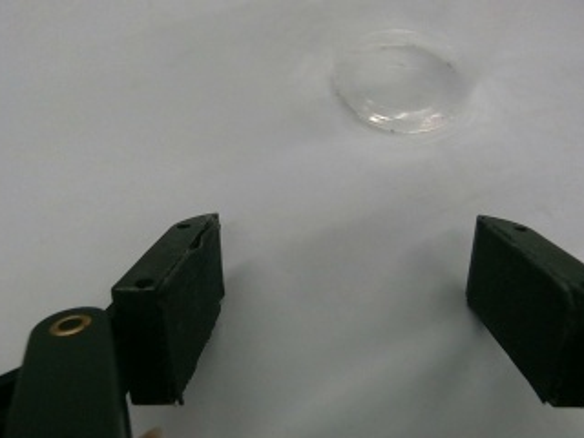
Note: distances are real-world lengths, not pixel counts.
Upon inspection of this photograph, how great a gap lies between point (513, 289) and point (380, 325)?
0.039 metres

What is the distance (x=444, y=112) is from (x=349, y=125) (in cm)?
3.5

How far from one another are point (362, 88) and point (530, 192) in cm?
6.8

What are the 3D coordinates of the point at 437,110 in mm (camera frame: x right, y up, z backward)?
(52, 39, -140)

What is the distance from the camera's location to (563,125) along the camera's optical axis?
13.5 cm

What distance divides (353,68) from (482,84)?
4.9 cm

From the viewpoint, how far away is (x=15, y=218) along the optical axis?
124 mm

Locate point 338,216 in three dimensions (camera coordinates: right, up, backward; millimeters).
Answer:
(14, 1, -120)

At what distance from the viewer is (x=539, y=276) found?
65 millimetres

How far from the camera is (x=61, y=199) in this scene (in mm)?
126

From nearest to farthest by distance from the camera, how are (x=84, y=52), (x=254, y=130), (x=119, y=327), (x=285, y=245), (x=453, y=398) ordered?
1. (x=119, y=327)
2. (x=453, y=398)
3. (x=285, y=245)
4. (x=254, y=130)
5. (x=84, y=52)

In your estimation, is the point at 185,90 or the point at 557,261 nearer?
the point at 557,261

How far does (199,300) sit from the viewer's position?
7.9 centimetres

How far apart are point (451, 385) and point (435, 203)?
5.3 centimetres

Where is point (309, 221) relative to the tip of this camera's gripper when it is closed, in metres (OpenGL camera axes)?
(-0.009, 0.007, -0.006)

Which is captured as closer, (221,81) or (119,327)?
(119,327)

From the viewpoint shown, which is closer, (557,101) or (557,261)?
(557,261)

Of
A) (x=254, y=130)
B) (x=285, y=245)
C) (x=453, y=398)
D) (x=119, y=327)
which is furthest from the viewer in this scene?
(x=254, y=130)

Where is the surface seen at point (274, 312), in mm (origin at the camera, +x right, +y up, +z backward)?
(-4, -25, -106)

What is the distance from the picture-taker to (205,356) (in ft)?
0.330

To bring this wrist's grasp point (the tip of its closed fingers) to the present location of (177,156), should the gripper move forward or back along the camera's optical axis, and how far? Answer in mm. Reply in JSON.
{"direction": "forward", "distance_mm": 21}

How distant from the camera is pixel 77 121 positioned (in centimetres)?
14.3

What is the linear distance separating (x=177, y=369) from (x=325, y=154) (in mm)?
86

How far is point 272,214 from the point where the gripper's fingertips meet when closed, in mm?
23

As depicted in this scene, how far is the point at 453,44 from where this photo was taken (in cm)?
15.8

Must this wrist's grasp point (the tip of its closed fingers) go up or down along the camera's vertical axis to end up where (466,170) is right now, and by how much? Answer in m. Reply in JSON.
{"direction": "up", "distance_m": 0.023}

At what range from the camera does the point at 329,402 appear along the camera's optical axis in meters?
0.094
